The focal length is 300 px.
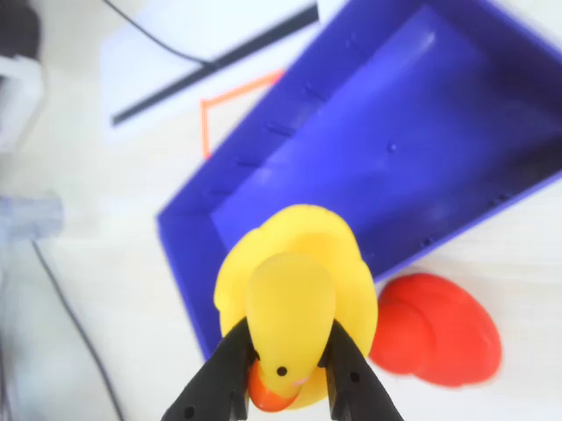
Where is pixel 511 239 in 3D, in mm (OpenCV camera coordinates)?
(124, 4, 149)

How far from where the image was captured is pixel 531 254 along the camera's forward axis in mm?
143

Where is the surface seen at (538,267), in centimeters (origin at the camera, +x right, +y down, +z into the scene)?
(13.2, 1.8, 14.1)

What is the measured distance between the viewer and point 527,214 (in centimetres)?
14.5

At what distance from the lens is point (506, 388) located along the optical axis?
14.4 cm

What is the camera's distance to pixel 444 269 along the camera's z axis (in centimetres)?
16.5

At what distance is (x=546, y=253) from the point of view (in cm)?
13.9

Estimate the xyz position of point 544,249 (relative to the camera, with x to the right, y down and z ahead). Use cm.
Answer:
(13.4, 0.9, 14.0)

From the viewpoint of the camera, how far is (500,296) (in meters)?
0.15

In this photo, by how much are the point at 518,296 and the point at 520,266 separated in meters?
0.01

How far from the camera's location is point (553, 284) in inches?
5.39

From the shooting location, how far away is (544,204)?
0.461 feet

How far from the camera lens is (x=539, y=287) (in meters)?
0.14

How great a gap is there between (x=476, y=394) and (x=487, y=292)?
0.05 metres
